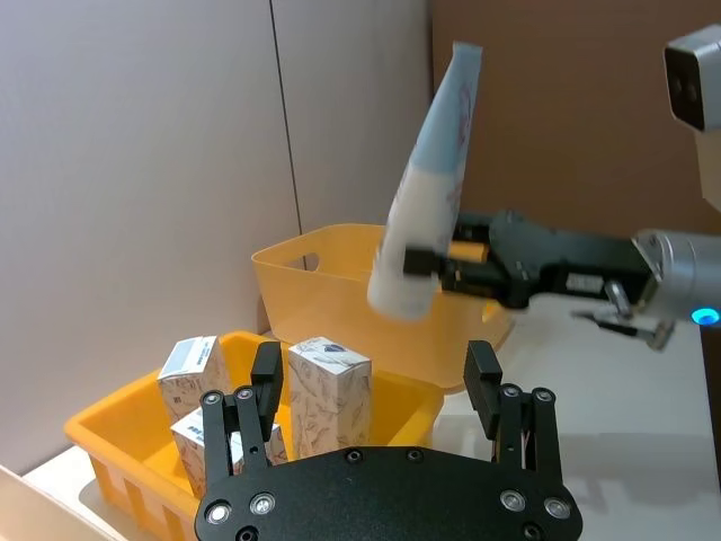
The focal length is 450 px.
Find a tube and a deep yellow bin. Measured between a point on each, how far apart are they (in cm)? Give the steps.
Tube: pixel (424, 209), depth ≈ 26.5 cm
Deep yellow bin: pixel (124, 433), depth ≈ 36.6 cm
Offset across the image ≈ 29.0 cm
Depth offset = 36.6 - 26.5 = 10.1 cm
Total distance = √(offset across the image² + depth offset²) = √(29.0² + 10.1²) = 30.7 cm
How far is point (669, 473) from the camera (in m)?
0.340
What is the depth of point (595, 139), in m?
0.792
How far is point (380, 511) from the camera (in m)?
0.118
